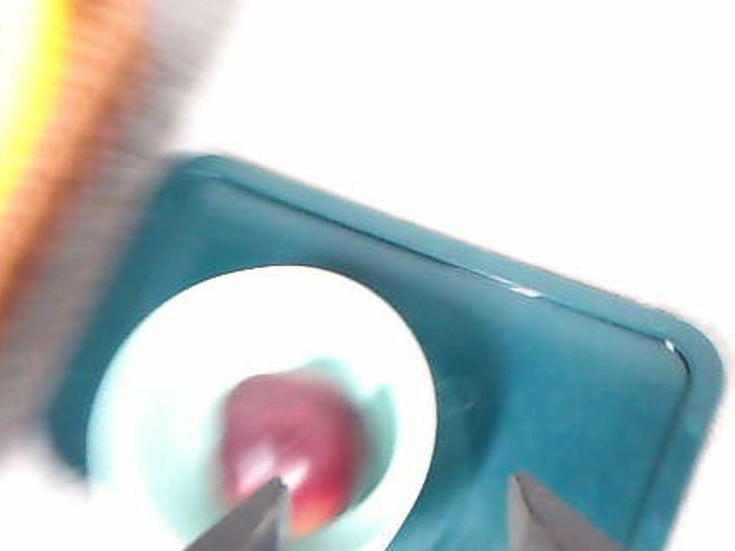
Q: The distance from the gripper fingertips to the plum @ <294, 442> is what?
[A] 0.041 metres
[B] 0.079 metres
[C] 0.154 metres
A: [C] 0.154 metres
Q: Do I correct left or right to get aligned with the bowl @ <148, 399>?
[A] right
[B] left
A: [B] left
Q: How far must the end effector move forward until its tips are level with the bowl @ <148, 399>?
[A] 0.161 metres
[B] 0.316 metres
A: [A] 0.161 metres
